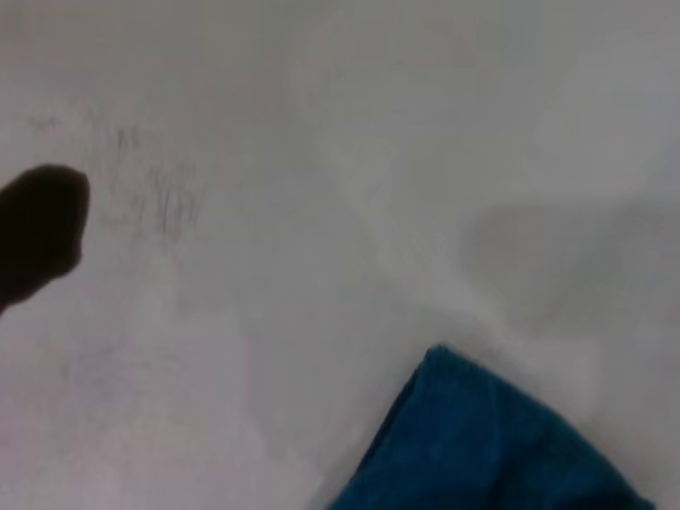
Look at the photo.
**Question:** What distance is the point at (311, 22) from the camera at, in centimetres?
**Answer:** 25.3 cm

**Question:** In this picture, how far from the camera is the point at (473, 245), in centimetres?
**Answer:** 25.2 cm

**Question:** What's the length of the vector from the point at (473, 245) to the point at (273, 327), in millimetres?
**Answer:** 84 mm

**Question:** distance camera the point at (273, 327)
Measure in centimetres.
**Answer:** 25.1 cm

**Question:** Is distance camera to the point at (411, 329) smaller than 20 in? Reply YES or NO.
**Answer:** YES

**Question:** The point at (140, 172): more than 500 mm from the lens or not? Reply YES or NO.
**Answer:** NO

